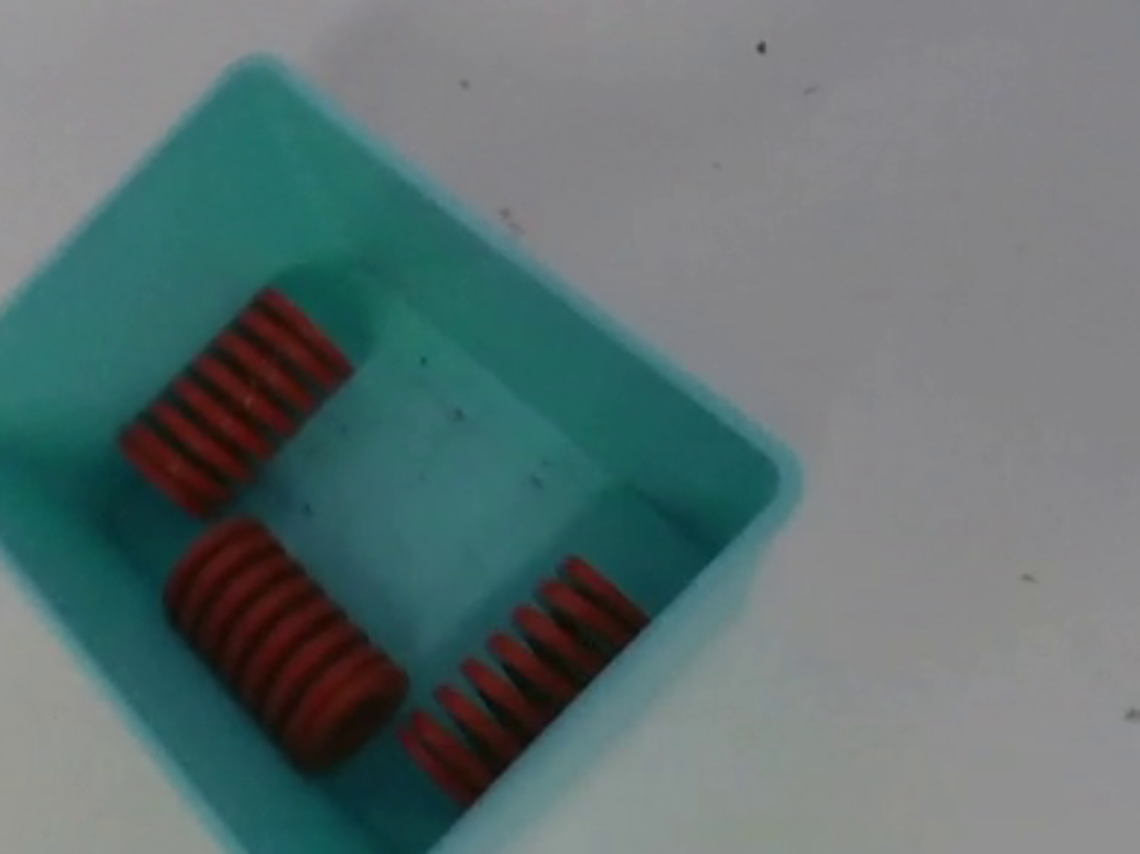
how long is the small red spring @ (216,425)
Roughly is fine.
5 centimetres

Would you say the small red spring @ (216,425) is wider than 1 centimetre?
yes

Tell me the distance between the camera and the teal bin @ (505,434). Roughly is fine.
27 centimetres

